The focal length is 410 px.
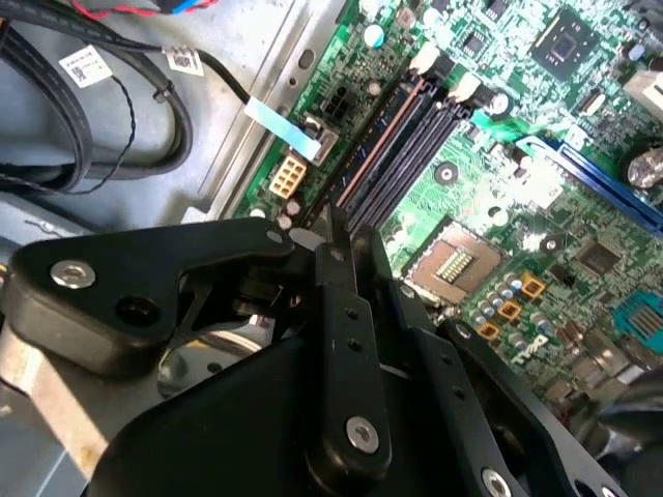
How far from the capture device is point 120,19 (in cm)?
18.2

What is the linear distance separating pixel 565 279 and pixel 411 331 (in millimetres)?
170

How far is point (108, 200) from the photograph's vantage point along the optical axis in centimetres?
22.2

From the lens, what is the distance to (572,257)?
0.228 meters

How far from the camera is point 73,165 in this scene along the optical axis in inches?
7.54

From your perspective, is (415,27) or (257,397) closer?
(257,397)

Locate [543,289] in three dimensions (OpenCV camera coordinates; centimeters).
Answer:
(12.0, 2.3, 22.9)

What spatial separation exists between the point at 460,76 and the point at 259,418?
0.168 metres

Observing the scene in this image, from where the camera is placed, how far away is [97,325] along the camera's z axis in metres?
0.061

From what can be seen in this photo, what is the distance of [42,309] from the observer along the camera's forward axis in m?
0.060

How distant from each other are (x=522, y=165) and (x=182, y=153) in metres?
0.165

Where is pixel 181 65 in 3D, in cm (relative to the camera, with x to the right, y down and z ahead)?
(-5.9, -7.2, 16.0)

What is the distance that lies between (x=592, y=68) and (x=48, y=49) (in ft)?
0.804

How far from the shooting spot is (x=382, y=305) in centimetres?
11.9

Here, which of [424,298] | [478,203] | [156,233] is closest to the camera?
[156,233]

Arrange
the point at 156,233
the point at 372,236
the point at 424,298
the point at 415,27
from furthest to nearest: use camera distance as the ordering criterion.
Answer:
1. the point at 424,298
2. the point at 415,27
3. the point at 372,236
4. the point at 156,233

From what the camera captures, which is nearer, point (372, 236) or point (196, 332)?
point (196, 332)

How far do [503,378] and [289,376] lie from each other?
59 millimetres

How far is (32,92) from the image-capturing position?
0.193 metres

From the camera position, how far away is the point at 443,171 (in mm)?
203

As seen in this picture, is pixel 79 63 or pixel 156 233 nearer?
pixel 156 233

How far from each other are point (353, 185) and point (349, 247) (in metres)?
0.049

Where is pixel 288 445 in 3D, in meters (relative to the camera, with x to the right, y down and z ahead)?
(-0.007, 0.031, 0.063)
